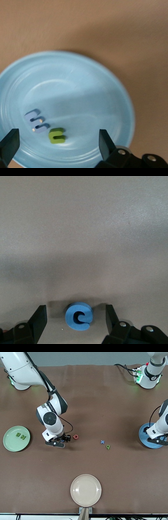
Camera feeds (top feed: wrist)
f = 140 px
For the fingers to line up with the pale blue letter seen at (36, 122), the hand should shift 4 centimetres left.
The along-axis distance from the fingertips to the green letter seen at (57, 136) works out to 5 centimetres.
